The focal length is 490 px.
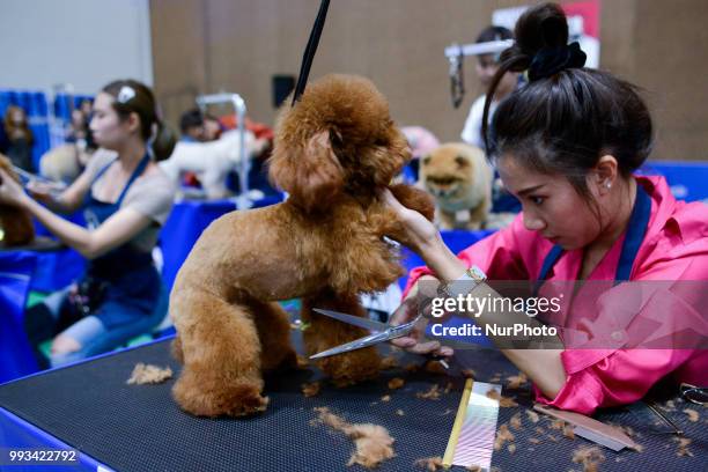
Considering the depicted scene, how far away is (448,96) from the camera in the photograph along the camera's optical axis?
3.12 metres

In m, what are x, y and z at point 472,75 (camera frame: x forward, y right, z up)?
(2.68, 0.65, 0.88)

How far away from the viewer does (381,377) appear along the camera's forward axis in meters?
0.85

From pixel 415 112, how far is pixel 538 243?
2370mm

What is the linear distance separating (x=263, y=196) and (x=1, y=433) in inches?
86.0

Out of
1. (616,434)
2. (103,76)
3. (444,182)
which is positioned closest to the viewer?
(616,434)

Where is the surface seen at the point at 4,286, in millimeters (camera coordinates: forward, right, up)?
(1304, -933, -134)

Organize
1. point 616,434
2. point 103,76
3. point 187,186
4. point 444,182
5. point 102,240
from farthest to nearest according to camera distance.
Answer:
point 187,186 → point 103,76 → point 444,182 → point 102,240 → point 616,434

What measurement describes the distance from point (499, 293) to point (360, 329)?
0.75ft

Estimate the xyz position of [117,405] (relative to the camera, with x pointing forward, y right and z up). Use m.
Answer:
(0.77, -0.37, -0.27)

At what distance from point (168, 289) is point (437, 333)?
122cm

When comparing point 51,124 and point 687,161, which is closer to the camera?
point 687,161

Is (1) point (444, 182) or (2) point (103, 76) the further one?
(2) point (103, 76)

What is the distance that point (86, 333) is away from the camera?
1.34 metres

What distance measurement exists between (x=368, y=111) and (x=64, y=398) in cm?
68

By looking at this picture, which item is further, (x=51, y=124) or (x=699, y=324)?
(x=51, y=124)

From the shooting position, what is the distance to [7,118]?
11.3 feet

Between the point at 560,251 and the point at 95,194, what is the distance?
4.66 ft

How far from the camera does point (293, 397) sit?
30.8 inches

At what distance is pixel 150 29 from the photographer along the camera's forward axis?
1198 millimetres

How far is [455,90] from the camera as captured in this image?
6.61ft

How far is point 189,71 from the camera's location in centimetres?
410

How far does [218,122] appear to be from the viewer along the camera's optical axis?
4039 millimetres
